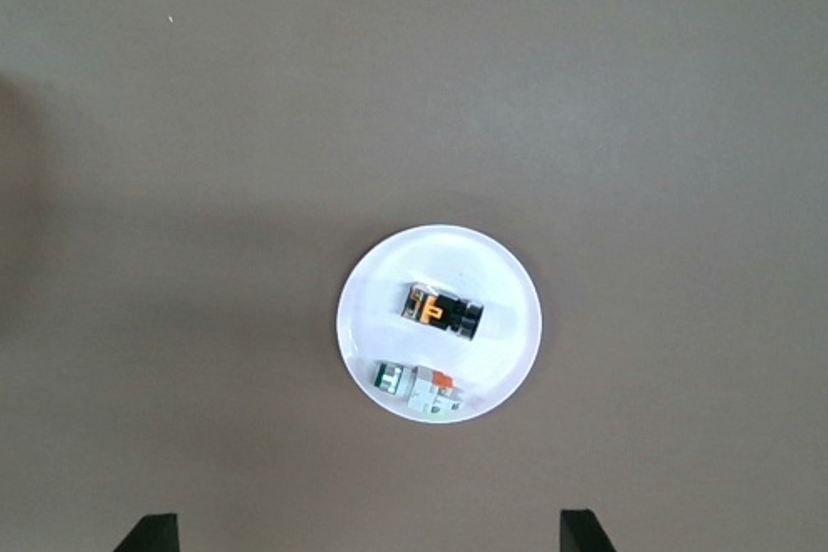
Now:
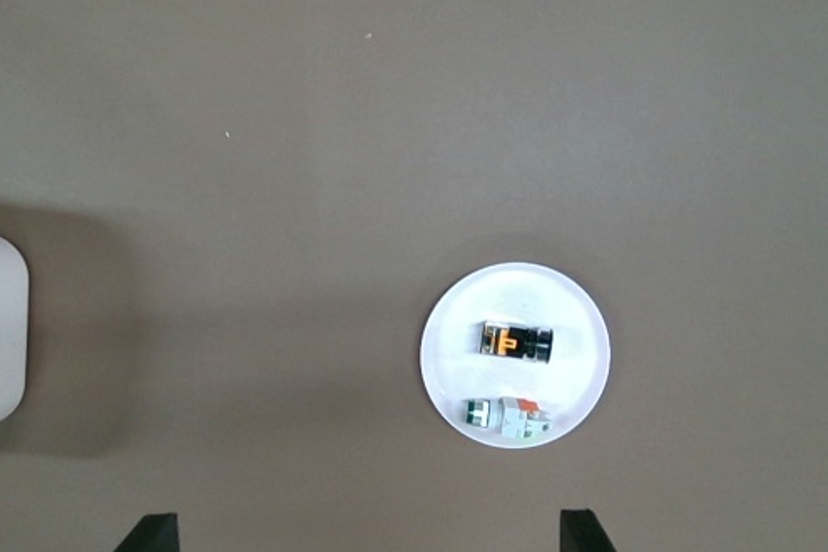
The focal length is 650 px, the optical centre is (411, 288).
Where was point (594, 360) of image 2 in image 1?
[522, 346]
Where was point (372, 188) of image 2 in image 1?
[321, 112]
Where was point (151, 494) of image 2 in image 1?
[31, 397]
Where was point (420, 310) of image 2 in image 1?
[349, 256]
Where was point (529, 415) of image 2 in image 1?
[440, 391]
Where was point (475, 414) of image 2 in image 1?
[385, 378]
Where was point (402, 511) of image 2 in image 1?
[291, 461]
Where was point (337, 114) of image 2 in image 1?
[297, 20]
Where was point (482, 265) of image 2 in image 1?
[425, 221]
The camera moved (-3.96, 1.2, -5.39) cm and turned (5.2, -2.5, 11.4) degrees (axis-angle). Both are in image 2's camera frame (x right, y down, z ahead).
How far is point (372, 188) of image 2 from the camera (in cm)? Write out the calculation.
In image 1: (321, 112)
Lens distortion: small
With the camera's turn undone = (321, 112) rotated by (-5.2, 2.5, -11.4) degrees = (325, 192)
Shift in x = 325 - 372 = -47 px
Pixels from centre = 325 - 411 = -86 px
Depth = (focal length * move right - pixels from centre * move ahead) / shift = (650 * (-3.96) - (-86) * (-5.39)) / (-47) = (-2574 - 463.54) / (-47) = -3037.54 / (-47) = 64.6 cm
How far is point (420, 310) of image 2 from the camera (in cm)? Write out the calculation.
In image 1: (349, 256)
Lens distortion: small
With the camera's turn undone = (349, 256) rotated by (-5.2, 2.5, -11.4) degrees = (378, 325)
Shift in x = 378 - 420 = -42 px
Pixels from centre = 378 - 411 = -33 px
Depth = (focal length * move right - pixels from centre * move ahead) / shift = (650 * (-3.96) - (-33) * (-5.39)) / (-42) = (-2574 - 177.87) / (-42) = -2751.87 / (-42) = 65.5 cm
